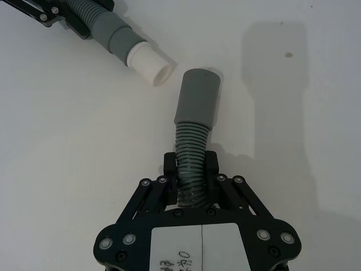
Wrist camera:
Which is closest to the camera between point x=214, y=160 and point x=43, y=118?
Point x=214, y=160

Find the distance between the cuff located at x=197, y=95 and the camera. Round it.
0.17 m

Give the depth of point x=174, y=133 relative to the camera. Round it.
0.17 m

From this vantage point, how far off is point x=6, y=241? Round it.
0.19 m

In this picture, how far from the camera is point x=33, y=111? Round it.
0.20 m

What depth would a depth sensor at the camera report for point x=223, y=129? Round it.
0.17 m

